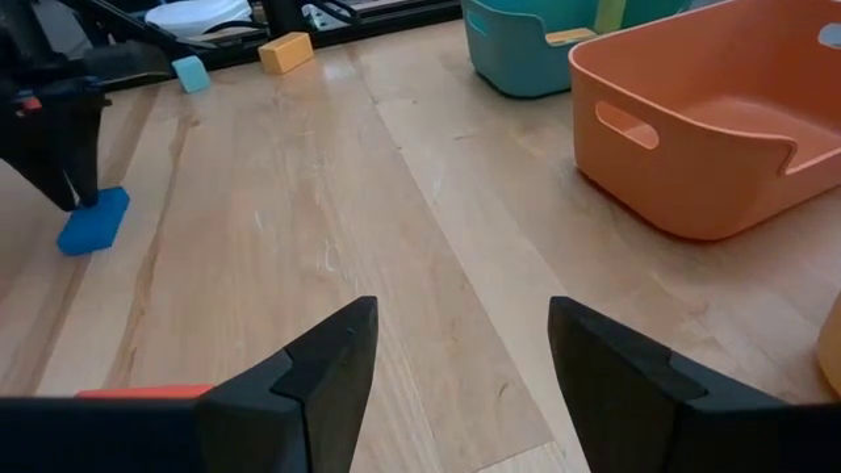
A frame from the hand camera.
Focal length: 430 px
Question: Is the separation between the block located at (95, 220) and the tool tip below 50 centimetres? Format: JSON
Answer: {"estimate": true}

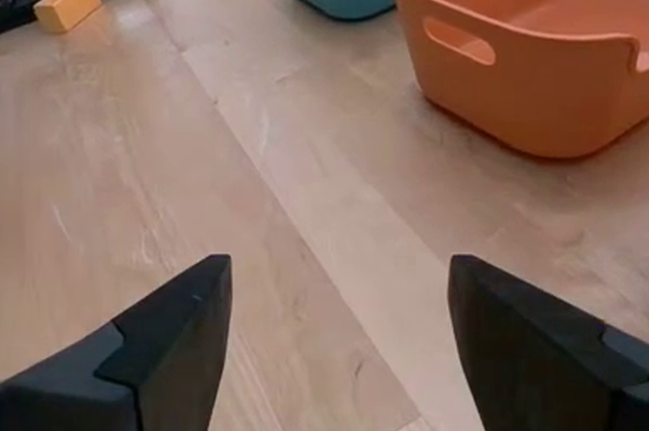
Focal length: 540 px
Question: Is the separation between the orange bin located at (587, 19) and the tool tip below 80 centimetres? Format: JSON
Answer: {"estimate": true}

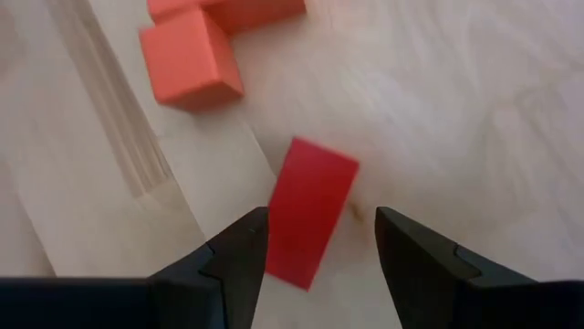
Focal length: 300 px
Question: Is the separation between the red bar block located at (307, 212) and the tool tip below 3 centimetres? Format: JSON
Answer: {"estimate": true}

